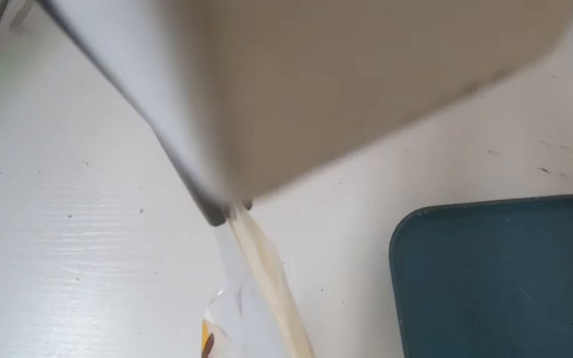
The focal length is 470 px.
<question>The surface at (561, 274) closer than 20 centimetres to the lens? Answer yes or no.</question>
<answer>no</answer>
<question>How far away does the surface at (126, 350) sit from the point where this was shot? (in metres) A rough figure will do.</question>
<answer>approximately 0.27 metres</answer>
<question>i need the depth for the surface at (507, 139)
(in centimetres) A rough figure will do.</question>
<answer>approximately 35 centimetres</answer>
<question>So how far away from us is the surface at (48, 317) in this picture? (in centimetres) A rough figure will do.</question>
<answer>approximately 28 centimetres</answer>
